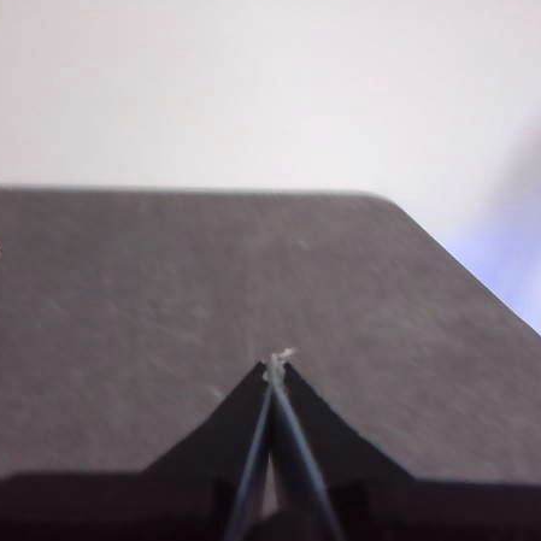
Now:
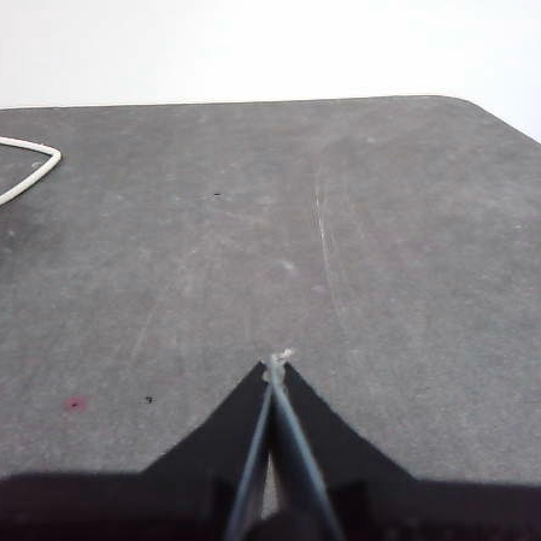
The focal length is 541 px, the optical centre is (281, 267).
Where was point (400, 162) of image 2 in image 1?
[327, 271]
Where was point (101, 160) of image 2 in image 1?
[38, 256]
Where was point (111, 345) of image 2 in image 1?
hidden
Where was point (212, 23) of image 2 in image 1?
[158, 119]
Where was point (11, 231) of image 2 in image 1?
out of view
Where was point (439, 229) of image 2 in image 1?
[358, 352]
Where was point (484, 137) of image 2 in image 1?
[404, 246]
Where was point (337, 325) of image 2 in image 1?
hidden
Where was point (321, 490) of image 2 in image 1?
on the gripper
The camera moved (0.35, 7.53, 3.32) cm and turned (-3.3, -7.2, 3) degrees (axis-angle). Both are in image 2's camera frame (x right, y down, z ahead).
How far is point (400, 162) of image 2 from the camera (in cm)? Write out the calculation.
In image 1: (327, 271)
Lens distortion: small
Corrected for the turn = (327, 271) rotated by (3.3, 7.2, -3) degrees = (396, 235)
Shift in y = 235 - 162 = 73 px
Pixels from centre = 235 - 267 = -32 px
Depth = (focal length * move down - pixels from centre * move ahead) / shift = (541 * 7.53 - (-32) * 3.32) / 73 = (4073.73 - (-106.24)) / 73 = 4179.97 / 73 = 57.3 cm
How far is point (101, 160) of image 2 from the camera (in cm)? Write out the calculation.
In image 1: (38, 256)
Lens distortion: small
Corrected for the turn = (38, 256) rotated by (3.3, 7.2, -3) degrees = (114, 236)
Shift in y = 236 - 160 = 76 px
Pixels from centre = 236 - 267 = -31 px
Depth = (focal length * move down - pixels from centre * move ahead) / shift = (541 * 7.53 - (-31) * 3.32) / 76 = (4073.73 - (-102.92)) / 76 = 4176.65 / 76 = 55.0 cm
